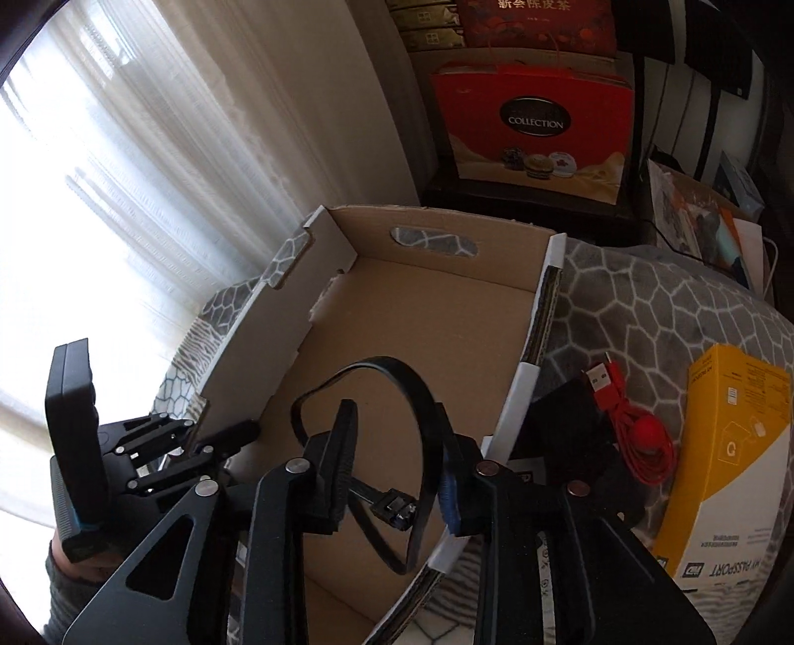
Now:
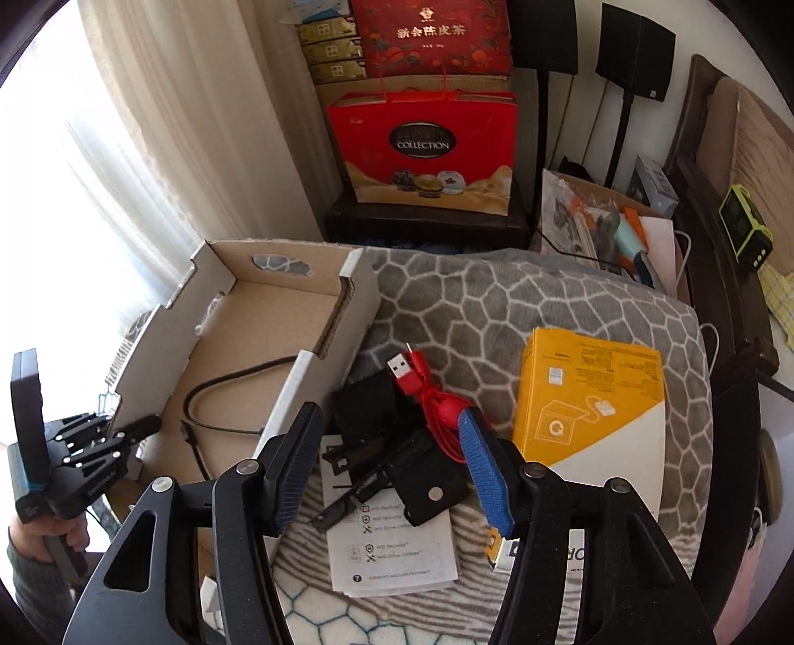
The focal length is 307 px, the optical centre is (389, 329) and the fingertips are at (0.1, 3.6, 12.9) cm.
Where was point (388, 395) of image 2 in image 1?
[586, 410]
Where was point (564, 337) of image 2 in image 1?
[736, 355]
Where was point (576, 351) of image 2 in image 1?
[744, 370]
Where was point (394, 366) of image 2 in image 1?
[593, 378]
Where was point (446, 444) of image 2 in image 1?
[635, 465]
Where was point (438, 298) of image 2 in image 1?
[612, 297]
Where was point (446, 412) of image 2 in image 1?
[645, 433]
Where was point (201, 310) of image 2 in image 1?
[315, 291]
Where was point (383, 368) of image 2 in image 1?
[571, 378]
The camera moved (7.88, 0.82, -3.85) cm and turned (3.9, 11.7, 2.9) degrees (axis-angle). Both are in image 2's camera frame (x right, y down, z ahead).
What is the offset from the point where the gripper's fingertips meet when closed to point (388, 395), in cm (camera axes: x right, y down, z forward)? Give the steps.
Match in image 1: (586, 410)
Lens distortion: too large to triangulate
Depth ~ 18.9 cm
Right of the camera = (x - centre x) * depth / focal length = (388 - 389) * 18.9 / 307 = -0.1 cm
Down from the camera = (y - centre y) * depth / focal length = (395 - 329) * 18.9 / 307 = 4.1 cm
From the fingertips = (right, down, depth) - fingertips = (-0.1, 4.1, 18.9) - (0.1, 3.6, 12.9) = (-0.2, 0.5, 6.0) cm
Between the fingers? no
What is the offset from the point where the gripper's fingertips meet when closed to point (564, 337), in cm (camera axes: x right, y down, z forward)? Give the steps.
Match in image 1: (736, 355)
Lens distortion: too large to triangulate
Depth ~ 16.8 cm
Right of the camera ~ 10.9 cm
Down from the camera ~ 0.5 cm
From the fingertips = (right, down, depth) - fingertips = (10.9, 0.5, 16.8) - (0.1, 3.6, 12.9) = (10.8, -3.1, 3.9) cm
Between the fingers? no
